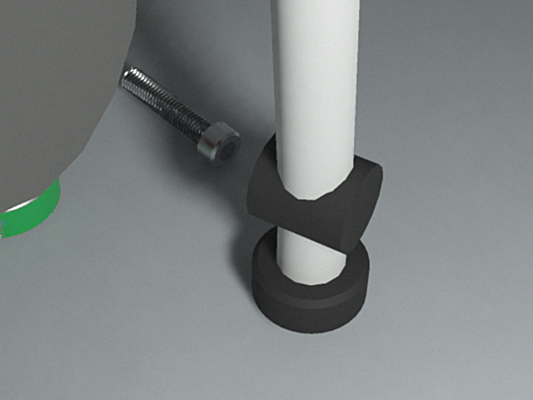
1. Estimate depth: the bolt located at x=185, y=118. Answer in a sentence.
The bolt located at x=185, y=118 sits 855 mm from the camera.
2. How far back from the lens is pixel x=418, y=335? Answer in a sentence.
The estimated depth of pixel x=418, y=335 from the camera is 752 mm.
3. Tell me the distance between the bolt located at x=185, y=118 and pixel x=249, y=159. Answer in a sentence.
Pixel x=249, y=159 lies at a distance from the bolt located at x=185, y=118 of about 57 mm.
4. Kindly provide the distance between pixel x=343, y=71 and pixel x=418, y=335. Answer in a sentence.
The direct distance between pixel x=343, y=71 and pixel x=418, y=335 works out to 228 mm.
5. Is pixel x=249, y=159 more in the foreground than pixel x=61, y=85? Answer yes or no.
No.
